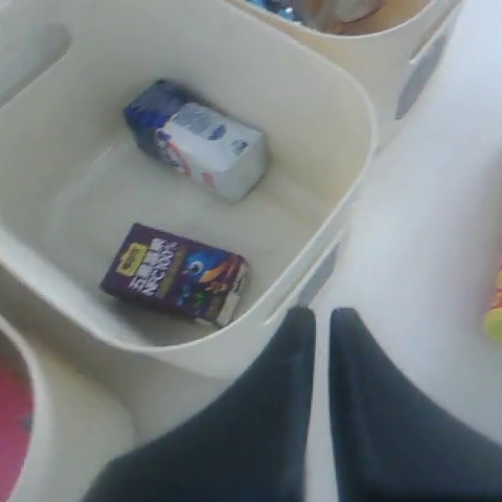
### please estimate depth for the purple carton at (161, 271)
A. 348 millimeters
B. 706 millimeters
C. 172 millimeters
A. 348 millimeters

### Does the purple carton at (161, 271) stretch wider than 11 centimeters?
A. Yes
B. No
B. No

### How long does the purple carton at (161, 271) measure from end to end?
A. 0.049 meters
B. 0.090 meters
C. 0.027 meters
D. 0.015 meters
B. 0.090 meters

